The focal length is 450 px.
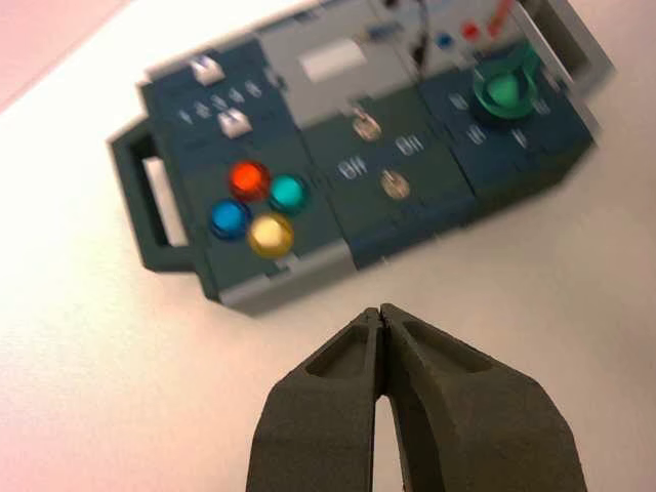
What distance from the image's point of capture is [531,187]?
1.130ft

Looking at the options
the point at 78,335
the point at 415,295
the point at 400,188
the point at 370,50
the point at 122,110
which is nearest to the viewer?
the point at 400,188

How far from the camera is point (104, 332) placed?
41.6 cm

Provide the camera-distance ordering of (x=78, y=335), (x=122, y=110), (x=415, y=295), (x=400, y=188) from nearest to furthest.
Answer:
1. (x=400, y=188)
2. (x=415, y=295)
3. (x=78, y=335)
4. (x=122, y=110)

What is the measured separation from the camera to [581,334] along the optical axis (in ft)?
1.191

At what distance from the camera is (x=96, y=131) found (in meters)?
0.476

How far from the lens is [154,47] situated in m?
0.496

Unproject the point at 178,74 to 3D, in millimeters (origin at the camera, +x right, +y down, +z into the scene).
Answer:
(-124, -144, 377)

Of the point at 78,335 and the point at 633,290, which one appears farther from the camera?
the point at 78,335

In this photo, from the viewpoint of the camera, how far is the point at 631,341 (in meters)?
0.356

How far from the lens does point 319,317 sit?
395mm

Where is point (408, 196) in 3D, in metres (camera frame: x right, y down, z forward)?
(0.059, -0.036, 0.324)

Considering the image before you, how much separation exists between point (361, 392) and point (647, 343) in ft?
1.251

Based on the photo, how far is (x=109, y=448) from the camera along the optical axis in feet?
1.274

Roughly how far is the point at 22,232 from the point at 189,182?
229 millimetres

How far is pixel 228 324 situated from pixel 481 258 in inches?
9.23

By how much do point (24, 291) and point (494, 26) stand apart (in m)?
0.488

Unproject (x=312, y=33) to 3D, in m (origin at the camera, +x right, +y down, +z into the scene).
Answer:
(-0.013, -0.179, 0.373)

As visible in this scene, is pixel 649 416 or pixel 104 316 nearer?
pixel 649 416

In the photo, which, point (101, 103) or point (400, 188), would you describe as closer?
point (400, 188)

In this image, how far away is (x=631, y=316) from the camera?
36.2 centimetres

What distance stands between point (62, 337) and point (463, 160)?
1.275ft

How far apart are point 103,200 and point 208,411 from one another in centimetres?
23.4
